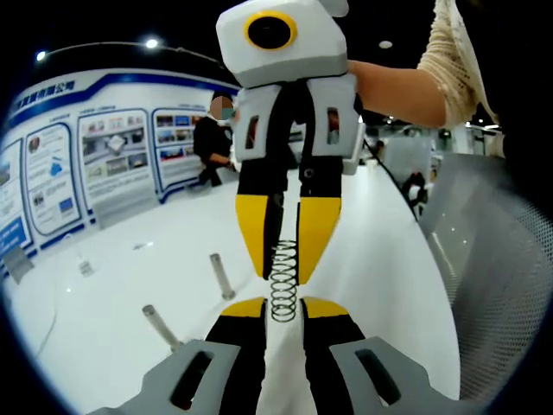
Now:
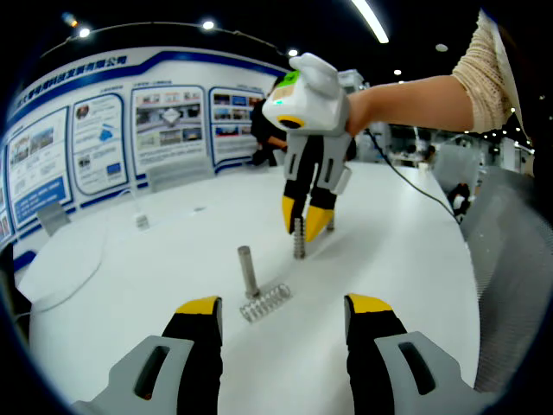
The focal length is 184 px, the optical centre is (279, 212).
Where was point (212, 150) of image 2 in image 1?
[158, 175]
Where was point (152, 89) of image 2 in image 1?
[97, 116]
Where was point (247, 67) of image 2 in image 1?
[189, 85]
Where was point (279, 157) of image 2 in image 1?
[223, 176]
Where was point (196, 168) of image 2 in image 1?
[142, 197]
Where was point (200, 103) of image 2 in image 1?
[144, 127]
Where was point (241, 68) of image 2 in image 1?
[183, 86]
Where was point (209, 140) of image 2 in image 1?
[155, 165]
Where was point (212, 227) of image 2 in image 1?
[147, 268]
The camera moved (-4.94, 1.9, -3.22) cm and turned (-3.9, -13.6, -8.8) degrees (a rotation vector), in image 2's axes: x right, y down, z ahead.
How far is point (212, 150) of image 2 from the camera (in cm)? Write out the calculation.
In image 1: (158, 175)
Lens distortion: too large to triangulate
Depth ≈ 215.1 cm
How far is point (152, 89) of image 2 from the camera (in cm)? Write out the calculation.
In image 1: (97, 116)
Lens distortion: too large to triangulate
Depth ≈ 135.7 cm
